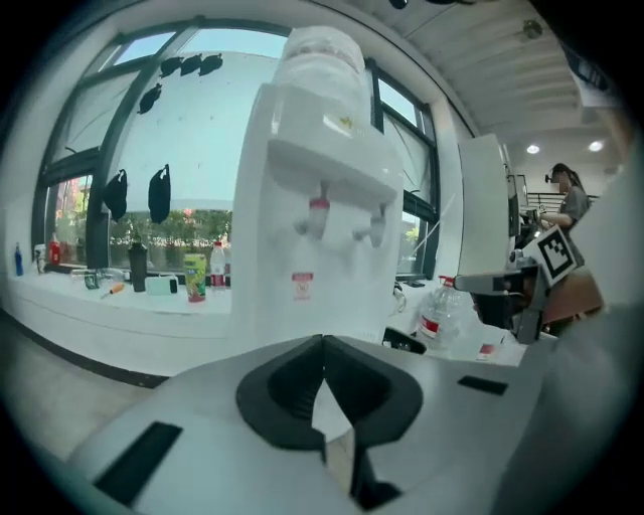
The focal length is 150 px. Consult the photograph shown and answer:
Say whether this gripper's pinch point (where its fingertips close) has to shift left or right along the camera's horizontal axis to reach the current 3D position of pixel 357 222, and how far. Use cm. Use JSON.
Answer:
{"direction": "right", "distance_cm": 5.8}

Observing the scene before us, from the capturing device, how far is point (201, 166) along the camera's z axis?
2.006 ft

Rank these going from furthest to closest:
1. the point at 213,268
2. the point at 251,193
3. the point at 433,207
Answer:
1. the point at 433,207
2. the point at 213,268
3. the point at 251,193

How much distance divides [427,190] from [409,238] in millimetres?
555

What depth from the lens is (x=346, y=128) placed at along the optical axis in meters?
0.19

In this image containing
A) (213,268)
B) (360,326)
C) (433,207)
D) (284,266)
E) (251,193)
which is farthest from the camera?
(433,207)

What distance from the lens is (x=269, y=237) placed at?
7.36 inches

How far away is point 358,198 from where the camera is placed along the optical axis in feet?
0.82

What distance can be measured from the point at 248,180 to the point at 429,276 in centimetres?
180.4

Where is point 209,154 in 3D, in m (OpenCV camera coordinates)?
(-0.597, -0.567, 0.614)

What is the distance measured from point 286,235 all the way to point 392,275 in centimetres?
23.6

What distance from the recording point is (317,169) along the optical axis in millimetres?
195

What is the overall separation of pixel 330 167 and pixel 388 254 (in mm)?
203

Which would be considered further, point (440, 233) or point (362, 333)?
point (440, 233)

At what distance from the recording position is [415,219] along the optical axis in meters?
1.34

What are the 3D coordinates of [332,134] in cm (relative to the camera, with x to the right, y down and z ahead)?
(1.7, -17.8, 18.0)

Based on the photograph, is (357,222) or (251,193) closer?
(251,193)

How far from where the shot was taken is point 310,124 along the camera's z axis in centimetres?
16.2

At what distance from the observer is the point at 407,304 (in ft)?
2.73

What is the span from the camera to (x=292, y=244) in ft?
0.68

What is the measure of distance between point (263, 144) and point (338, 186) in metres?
0.12

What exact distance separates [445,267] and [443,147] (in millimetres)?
1326

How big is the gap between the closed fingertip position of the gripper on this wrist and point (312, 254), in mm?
134

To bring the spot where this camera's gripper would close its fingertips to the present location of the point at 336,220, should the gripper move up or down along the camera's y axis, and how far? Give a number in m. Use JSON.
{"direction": "up", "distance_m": 0.116}

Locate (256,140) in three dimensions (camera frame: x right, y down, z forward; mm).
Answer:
(-74, -137, 141)

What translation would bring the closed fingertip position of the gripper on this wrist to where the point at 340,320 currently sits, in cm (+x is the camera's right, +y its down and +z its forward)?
(2.9, 5.9, 15.6)
